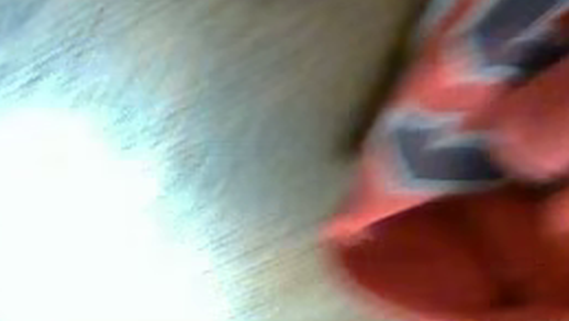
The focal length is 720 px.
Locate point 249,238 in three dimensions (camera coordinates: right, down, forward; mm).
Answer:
(-6, 14, 132)

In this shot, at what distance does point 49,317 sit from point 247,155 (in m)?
0.055

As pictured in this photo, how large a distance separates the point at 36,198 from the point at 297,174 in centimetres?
4.2

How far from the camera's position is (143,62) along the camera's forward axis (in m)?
0.100

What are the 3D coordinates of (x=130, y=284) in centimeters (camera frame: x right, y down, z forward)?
(-2.8, 2.3, 13.7)

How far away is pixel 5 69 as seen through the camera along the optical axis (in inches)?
3.87

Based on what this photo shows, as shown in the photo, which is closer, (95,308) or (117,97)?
(117,97)

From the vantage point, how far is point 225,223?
12.8cm

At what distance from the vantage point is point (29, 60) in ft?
0.321

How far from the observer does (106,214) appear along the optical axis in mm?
122

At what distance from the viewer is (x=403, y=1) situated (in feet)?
0.323

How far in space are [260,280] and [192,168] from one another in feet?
0.115

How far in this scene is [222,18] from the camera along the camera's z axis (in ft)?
0.318

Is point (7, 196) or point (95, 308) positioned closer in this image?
point (7, 196)

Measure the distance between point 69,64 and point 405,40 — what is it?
0.154 ft

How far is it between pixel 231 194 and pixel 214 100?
2.1 centimetres

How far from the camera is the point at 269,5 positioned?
0.096 meters

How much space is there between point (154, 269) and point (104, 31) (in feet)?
0.175

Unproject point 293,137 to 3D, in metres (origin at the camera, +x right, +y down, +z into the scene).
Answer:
(0.002, -0.004, 0.115)

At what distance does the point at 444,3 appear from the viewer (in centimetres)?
9.8
